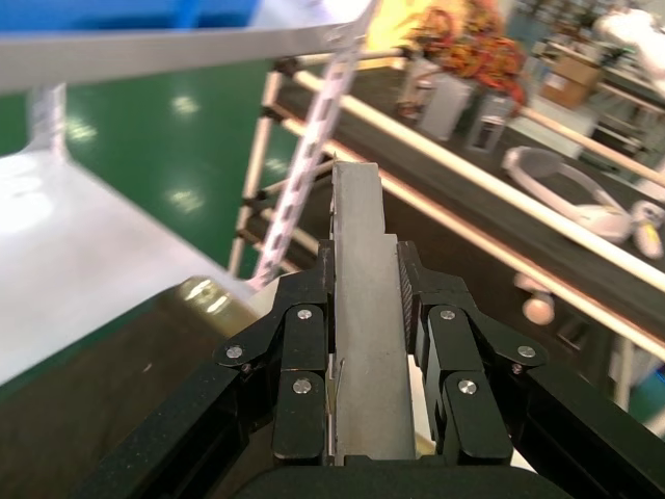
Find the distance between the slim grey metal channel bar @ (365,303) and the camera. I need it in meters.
Approximately 0.15 m
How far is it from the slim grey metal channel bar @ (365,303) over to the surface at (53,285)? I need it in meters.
Approximately 0.58 m
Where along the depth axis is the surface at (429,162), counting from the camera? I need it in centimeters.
Approximately 95 cm
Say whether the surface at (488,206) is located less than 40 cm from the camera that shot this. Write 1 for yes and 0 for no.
0
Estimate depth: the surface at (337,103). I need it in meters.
Approximately 0.48 m
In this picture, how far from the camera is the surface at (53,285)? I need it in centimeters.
Approximately 59 cm
